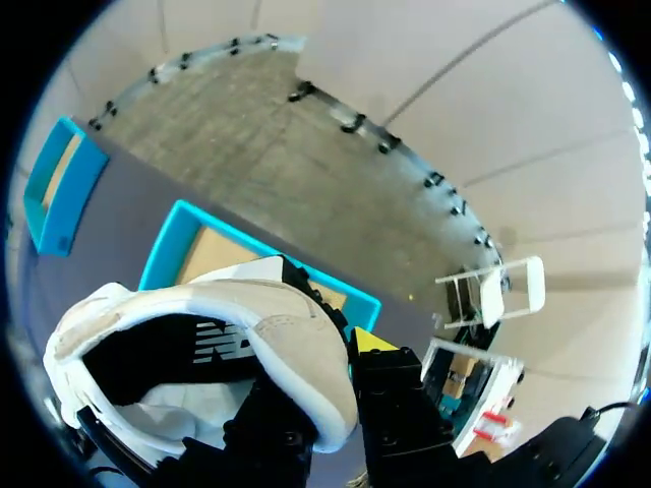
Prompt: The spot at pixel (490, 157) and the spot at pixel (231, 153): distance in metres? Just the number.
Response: 1.74

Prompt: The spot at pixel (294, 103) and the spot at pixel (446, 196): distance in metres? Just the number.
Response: 1.51

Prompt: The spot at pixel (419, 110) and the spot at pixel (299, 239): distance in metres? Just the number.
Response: 1.15

